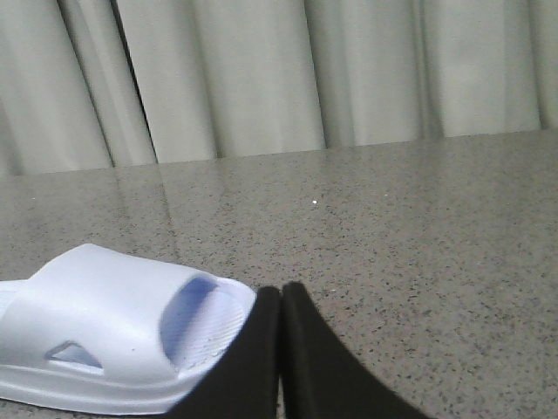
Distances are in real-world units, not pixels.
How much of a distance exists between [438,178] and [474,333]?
0.250 m

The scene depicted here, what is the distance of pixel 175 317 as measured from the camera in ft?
0.795

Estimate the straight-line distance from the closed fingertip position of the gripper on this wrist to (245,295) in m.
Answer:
0.141

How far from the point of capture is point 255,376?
0.238ft

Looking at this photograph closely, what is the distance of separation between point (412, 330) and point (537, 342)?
6.3cm

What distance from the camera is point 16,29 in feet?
2.056

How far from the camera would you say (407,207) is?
0.405 m

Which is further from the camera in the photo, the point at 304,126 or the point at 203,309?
the point at 304,126

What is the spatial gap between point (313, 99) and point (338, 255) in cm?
33.2

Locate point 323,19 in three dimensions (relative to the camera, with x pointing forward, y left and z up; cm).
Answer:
(58.4, -5.5, 24.5)

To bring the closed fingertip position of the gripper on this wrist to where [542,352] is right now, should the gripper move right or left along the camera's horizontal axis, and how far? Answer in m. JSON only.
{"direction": "right", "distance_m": 0.132}

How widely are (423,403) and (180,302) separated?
138mm

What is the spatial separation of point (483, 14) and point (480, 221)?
0.325 meters

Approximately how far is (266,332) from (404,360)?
164 millimetres

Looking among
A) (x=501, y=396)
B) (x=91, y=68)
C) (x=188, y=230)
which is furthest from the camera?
(x=91, y=68)

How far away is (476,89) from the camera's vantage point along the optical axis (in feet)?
1.893

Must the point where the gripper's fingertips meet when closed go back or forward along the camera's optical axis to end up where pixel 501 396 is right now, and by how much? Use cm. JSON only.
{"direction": "forward", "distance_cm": 8.1}

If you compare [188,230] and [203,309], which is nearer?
[203,309]

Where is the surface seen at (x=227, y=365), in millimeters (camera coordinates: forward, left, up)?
(77, 10, -29)

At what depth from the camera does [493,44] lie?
553 mm

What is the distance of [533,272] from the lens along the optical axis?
28.4 cm

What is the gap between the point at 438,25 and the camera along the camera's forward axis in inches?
22.35

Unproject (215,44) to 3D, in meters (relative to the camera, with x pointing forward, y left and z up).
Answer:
(0.623, 0.097, 0.225)

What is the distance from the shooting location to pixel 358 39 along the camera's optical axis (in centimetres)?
57.4

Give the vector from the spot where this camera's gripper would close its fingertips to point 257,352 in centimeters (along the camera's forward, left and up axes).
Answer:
(-3.7, 0.5, 0.3)

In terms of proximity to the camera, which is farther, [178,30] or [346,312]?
[178,30]

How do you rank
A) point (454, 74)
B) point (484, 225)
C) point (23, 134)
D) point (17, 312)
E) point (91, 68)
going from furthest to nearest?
point (23, 134)
point (91, 68)
point (454, 74)
point (484, 225)
point (17, 312)
